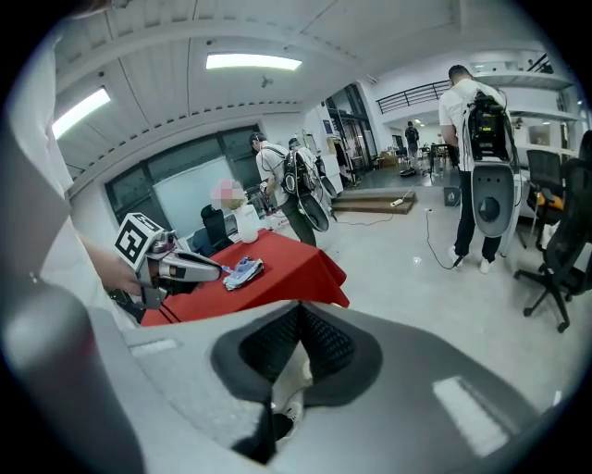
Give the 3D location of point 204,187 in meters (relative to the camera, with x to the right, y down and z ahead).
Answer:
(-2.054, -0.991, 2.638)

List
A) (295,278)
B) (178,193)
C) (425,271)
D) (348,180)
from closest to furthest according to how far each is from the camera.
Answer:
1. (295,278)
2. (425,271)
3. (178,193)
4. (348,180)

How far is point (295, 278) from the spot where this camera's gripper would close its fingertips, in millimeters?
315

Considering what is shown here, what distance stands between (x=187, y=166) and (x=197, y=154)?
351 millimetres

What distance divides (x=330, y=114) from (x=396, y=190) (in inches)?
143.81

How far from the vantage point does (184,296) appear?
458mm

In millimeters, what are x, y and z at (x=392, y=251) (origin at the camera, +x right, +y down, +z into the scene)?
(1059, 210, 1396)

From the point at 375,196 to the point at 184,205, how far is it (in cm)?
399.2

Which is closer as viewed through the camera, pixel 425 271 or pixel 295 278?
pixel 295 278

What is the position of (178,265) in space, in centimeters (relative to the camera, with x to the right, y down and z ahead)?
(-20.0, 5.4, 18.6)

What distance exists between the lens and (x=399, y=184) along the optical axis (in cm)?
266.9

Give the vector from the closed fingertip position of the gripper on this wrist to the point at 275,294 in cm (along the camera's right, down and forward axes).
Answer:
(-6.1, 12.4, 27.0)

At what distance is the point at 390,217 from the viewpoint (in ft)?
6.76

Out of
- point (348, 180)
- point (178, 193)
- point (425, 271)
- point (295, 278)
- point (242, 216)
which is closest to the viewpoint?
point (295, 278)

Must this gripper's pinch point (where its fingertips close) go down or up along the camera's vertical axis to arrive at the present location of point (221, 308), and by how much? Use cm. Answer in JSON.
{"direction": "down", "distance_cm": 16.6}

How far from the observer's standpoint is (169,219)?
7.570 ft

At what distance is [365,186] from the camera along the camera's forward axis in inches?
133.73

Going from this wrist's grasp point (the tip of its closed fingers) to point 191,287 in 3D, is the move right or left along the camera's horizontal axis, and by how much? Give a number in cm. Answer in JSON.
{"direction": "left", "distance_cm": 21.2}

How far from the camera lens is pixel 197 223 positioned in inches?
103.98

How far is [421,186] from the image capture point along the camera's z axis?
2.14 metres

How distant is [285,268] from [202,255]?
2.21m

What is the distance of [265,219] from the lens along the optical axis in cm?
304.4

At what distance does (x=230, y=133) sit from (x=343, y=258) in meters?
3.62

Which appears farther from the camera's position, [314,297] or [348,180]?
[348,180]

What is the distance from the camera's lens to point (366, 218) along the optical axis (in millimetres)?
2316

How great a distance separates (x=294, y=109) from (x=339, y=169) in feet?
6.64

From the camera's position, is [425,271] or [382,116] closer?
[425,271]
